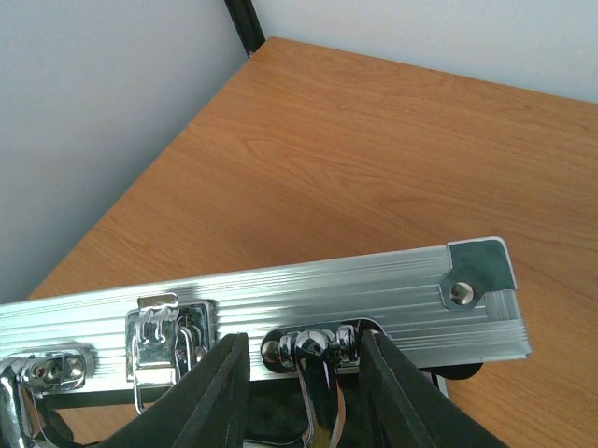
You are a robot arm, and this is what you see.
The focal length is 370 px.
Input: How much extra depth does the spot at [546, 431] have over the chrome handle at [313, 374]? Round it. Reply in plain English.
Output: It's 0.20 metres farther away.
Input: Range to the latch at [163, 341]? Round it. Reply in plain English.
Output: Estimated at 0.11 metres.
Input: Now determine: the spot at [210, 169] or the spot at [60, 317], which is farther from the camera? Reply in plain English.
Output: The spot at [210, 169].
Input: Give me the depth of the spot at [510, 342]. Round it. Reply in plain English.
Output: It's 0.09 metres away.
